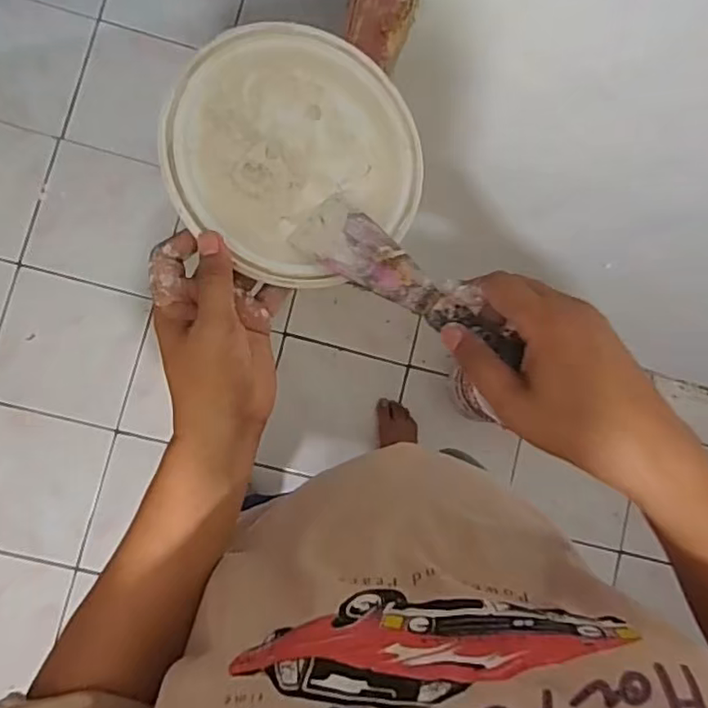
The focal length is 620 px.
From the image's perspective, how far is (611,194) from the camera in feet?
3.54

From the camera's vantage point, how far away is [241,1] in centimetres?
151.4

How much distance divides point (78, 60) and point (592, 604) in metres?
1.60

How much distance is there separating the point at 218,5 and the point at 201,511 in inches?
58.76

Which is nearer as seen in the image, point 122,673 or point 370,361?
point 122,673

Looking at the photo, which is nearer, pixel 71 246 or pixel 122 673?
pixel 122 673

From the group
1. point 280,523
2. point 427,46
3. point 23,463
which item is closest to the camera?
point 280,523

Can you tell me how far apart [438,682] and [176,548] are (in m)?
0.18

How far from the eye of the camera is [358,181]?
0.44 metres

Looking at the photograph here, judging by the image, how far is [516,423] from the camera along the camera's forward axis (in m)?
0.34

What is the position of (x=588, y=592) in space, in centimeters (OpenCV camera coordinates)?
(12.8, 13.0, 34.7)

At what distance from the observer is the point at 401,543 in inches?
15.27

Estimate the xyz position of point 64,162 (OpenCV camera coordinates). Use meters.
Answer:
(-0.673, -0.445, 1.418)

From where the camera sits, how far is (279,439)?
1.39 metres

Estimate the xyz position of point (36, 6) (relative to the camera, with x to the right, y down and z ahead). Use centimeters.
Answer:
(-76.1, -83.1, 145.2)

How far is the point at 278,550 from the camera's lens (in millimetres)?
403

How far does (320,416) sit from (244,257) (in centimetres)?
104.1

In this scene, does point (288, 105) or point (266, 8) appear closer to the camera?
point (288, 105)

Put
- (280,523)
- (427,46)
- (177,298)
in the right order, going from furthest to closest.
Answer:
1. (427,46)
2. (280,523)
3. (177,298)

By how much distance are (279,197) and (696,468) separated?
0.961 feet

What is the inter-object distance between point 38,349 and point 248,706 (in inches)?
53.20

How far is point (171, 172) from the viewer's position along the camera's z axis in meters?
0.39

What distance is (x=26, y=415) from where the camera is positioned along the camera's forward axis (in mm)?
1415
